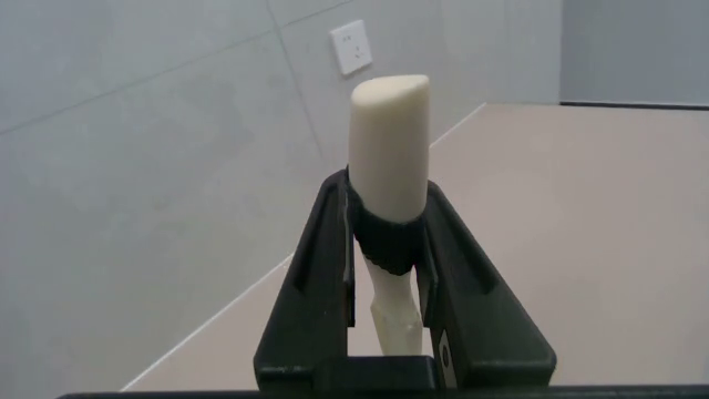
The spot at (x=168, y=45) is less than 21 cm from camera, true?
nope
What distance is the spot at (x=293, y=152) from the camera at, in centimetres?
I'd say 69.4 cm.
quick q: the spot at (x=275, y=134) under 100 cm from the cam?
yep
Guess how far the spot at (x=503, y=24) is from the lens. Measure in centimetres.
Looks like 112.3 cm.
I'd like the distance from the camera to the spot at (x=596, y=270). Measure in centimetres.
Around 56.0 cm.
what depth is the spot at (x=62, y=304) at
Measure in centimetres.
That's 48.9 cm.
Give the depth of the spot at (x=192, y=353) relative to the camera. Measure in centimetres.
I'd say 61.0 cm.
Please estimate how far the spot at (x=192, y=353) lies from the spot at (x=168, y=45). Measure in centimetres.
They're about 49.1 cm apart.
